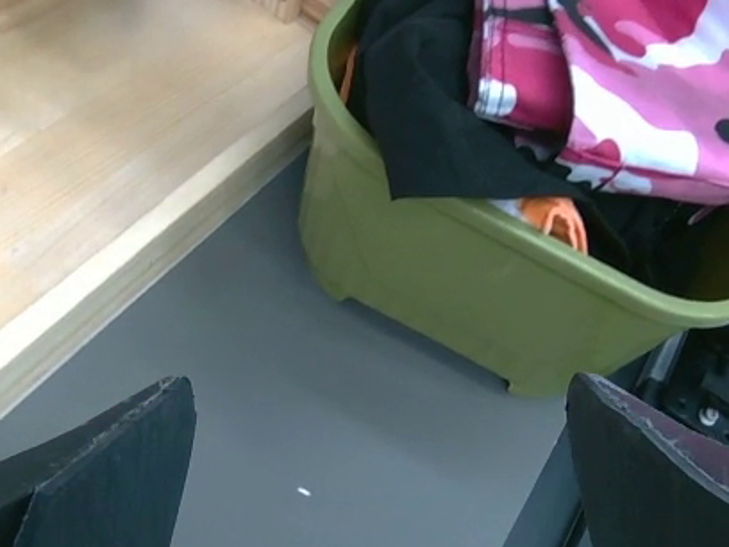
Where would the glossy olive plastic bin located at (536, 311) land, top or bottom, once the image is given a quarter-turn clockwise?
Bottom
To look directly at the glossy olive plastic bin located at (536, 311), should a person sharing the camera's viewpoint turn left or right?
Right
